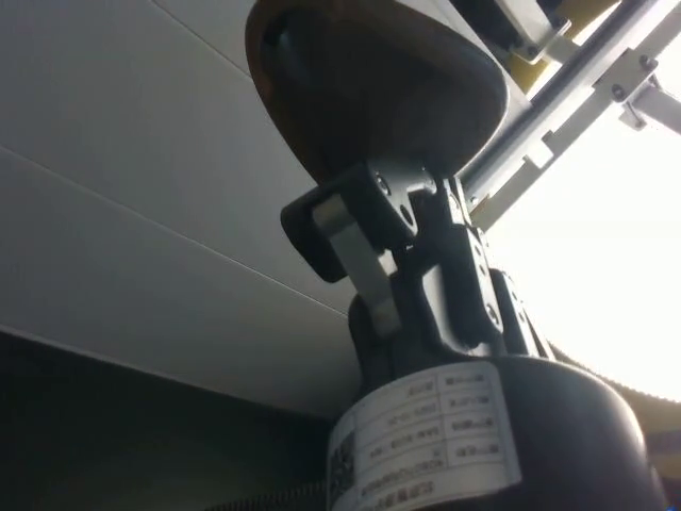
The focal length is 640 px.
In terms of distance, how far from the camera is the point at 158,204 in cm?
149.8

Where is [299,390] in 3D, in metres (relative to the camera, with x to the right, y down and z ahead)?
(-0.143, 0.404, 2.126)

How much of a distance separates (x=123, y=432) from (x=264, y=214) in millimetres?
658

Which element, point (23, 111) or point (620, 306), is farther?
point (620, 306)

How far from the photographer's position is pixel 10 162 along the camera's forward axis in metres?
1.318

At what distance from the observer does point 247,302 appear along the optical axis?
1785 millimetres

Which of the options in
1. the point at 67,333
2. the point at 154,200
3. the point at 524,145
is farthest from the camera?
the point at 524,145

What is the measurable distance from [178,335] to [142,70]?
0.740 metres

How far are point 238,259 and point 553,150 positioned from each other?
0.934 meters

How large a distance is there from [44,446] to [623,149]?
5.416 feet

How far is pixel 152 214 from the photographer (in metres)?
1.508

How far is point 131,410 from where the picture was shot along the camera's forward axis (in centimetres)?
169.9

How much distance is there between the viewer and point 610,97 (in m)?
1.799

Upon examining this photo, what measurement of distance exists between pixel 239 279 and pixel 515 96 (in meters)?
0.873

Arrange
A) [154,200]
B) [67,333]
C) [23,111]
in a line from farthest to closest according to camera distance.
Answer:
[67,333] → [154,200] → [23,111]

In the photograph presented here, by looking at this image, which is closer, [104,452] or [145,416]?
[104,452]

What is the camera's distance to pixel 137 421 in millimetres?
1697

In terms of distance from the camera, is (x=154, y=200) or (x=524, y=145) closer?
(x=154, y=200)

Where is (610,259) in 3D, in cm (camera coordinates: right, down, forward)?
(71.7, -2.1, 175.0)

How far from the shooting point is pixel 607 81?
1815 millimetres

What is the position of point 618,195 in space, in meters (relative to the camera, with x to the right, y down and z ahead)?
(0.746, -0.194, 1.765)

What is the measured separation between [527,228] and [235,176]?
89.1cm

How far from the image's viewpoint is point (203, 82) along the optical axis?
1.373m
